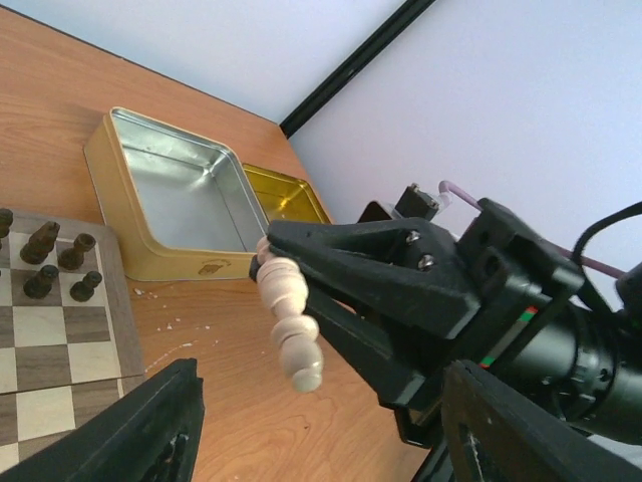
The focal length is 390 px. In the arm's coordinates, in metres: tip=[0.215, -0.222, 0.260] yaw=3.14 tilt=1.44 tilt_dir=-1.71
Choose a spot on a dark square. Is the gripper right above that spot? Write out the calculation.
Dark square: at (43, 366)
Spot straight below the gripper: below the picture
Gap right in the picture: about -0.033 m
Gap up in the picture: about 0.101 m
Picture right, in the arm's axes = (cos(yaw), sin(yaw)) = (cos(3.14), sin(3.14)) = (-1.000, 0.002)
Picture up, in the arm's axes = (-sin(yaw), cos(yaw)) = (-0.002, -1.000)
Move = gap right * picture right + gap up * picture up = -0.033 * (-1.000, 0.002) + 0.101 * (-0.002, -1.000) = (0.033, -0.101) m
Goal = tip + move = (0.215, -0.222) + (0.033, -0.101) = (0.248, -0.323) m
Length of the move = sqrt(0.033^2 + (-0.101)^2) = 0.106 m
Lined up (within 0.02 m)? 0.106 >= 0.02, so no
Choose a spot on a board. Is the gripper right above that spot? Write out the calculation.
Board: at (70, 353)
Spot straight below the gripper: below the picture
Gap right in the picture: about -0.023 m
Gap up in the picture: about 0.117 m
Picture right, in the arm's axes = (cos(yaw), sin(yaw)) = (cos(3.14), sin(3.14)) = (-1.000, 0.002)
Picture up, in the arm's axes = (-sin(yaw), cos(yaw)) = (-0.002, -1.000)
Move = gap right * picture right + gap up * picture up = -0.023 * (-1.000, 0.002) + 0.117 * (-0.002, -1.000) = (0.023, -0.117) m
Goal = tip + move = (0.215, -0.222) + (0.023, -0.117) = (0.238, -0.339) m
Length of the move = sqrt(0.023^2 + (-0.117)^2) = 0.119 m
Lined up (within 0.02 m)? 0.119 >= 0.02, so no
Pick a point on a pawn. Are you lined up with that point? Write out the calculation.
Pawn: at (36, 288)
Spot straight below the gripper: below the picture
Gap right in the picture: about -0.066 m
Gap up in the picture: about 0.142 m
Picture right, in the arm's axes = (cos(yaw), sin(yaw)) = (cos(3.14), sin(3.14)) = (-1.000, 0.002)
Picture up, in the arm's axes = (-sin(yaw), cos(yaw)) = (-0.002, -1.000)
Move = gap right * picture right + gap up * picture up = -0.066 * (-1.000, 0.002) + 0.142 * (-0.002, -1.000) = (0.066, -0.142) m
Goal = tip + move = (0.215, -0.222) + (0.066, -0.142) = (0.281, -0.364) m
Length of the move = sqrt(0.066^2 + (-0.142)^2) = 0.157 m
Lined up (within 0.02 m)? 0.157 >= 0.02, so no
